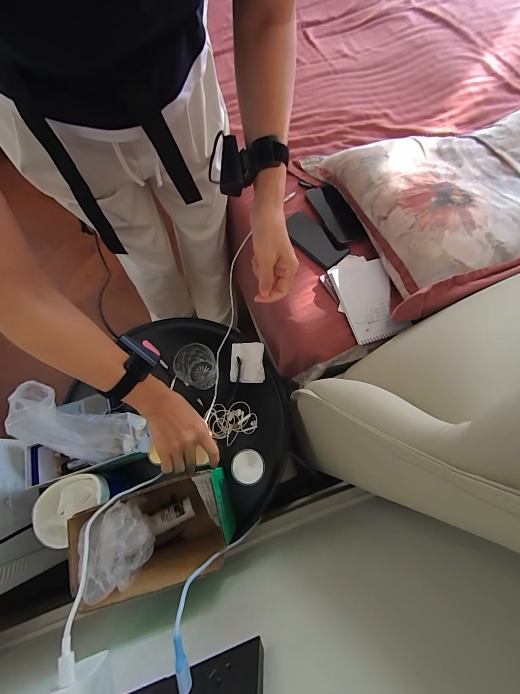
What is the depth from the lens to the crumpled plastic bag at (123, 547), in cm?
40.1
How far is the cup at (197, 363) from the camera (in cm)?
62.4
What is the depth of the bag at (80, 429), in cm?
49.9
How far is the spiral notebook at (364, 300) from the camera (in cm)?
53.4
